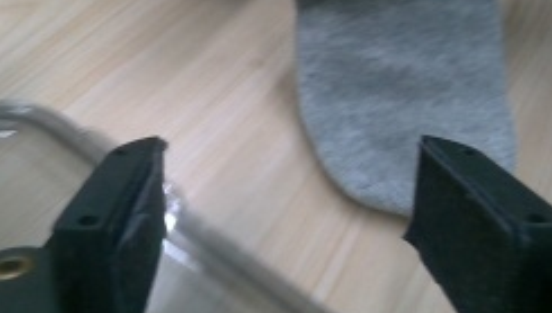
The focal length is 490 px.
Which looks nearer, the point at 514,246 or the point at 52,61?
the point at 514,246

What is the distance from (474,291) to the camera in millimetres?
83

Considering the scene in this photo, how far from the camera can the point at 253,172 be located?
0.557ft

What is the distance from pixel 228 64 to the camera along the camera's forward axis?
19.5cm

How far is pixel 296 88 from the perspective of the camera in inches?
7.70

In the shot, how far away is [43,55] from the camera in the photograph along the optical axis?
0.576 feet

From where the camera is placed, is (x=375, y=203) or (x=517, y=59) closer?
(x=375, y=203)

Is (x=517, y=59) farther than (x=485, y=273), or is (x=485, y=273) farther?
(x=517, y=59)

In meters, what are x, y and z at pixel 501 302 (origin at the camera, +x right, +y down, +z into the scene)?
(0.034, 0.022, 0.076)

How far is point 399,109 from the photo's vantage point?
185mm

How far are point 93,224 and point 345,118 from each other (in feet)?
0.411

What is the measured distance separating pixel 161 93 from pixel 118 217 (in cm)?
11.4

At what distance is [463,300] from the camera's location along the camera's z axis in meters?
0.087

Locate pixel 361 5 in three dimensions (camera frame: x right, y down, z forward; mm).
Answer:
(29, -52, 170)

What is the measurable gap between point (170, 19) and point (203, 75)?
0.109ft

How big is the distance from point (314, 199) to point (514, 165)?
0.275 feet

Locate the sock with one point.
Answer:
[408,84]

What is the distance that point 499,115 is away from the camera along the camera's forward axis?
0.193m
